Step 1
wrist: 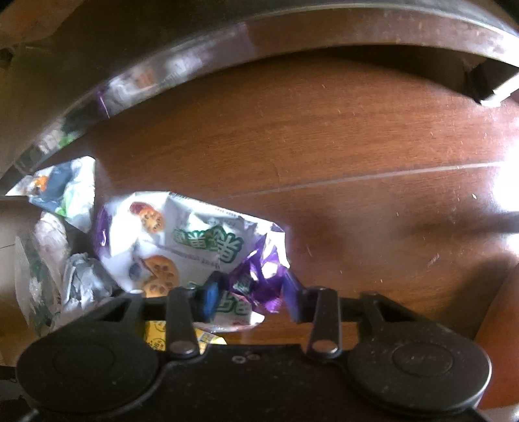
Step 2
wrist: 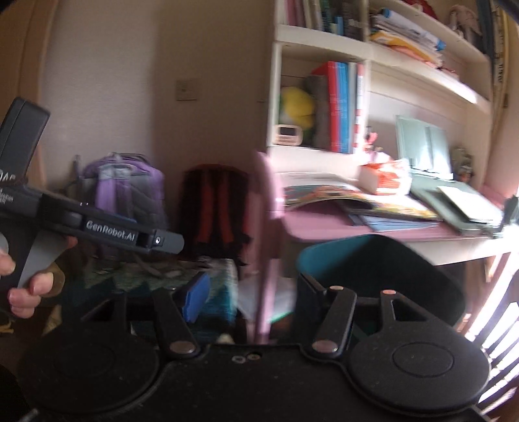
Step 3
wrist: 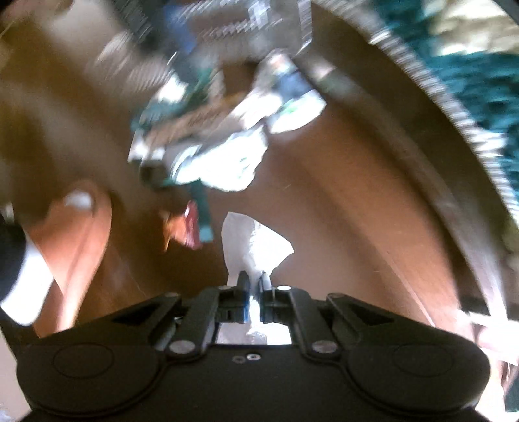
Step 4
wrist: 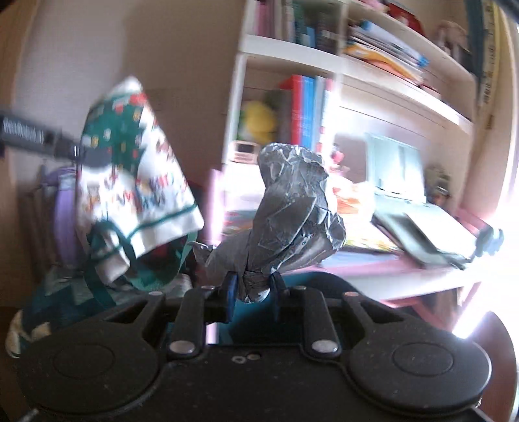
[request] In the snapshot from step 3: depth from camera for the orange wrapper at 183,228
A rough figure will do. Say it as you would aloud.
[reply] thirty-two centimetres
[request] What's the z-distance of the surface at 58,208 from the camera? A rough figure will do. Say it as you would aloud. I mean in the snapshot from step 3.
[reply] twenty-six centimetres
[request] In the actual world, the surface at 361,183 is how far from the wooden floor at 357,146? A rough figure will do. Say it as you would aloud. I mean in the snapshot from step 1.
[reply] three centimetres
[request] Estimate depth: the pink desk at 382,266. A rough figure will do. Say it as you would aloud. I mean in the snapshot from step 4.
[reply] forty-three centimetres
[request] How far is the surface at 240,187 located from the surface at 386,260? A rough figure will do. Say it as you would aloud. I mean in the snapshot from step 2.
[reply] sixty centimetres
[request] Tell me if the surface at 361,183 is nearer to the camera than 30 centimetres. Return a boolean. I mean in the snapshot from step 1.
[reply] true
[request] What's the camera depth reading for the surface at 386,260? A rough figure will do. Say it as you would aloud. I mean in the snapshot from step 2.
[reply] thirty-nine centimetres
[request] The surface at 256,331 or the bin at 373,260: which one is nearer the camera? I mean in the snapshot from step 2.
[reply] the bin at 373,260
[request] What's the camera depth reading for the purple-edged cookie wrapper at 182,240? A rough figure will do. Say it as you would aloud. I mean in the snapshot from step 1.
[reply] seventeen centimetres
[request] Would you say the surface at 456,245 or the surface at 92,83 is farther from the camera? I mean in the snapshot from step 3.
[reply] the surface at 92,83
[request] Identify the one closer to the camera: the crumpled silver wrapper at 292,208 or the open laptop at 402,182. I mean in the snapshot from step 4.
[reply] the crumpled silver wrapper
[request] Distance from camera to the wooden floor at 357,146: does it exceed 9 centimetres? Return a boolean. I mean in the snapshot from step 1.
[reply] true
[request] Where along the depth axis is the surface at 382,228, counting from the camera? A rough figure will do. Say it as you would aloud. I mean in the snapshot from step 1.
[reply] seventeen centimetres
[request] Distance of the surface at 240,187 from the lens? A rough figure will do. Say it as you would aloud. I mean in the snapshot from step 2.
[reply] eighty-seven centimetres
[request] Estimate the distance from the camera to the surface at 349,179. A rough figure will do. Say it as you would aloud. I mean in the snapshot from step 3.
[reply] thirty-two centimetres
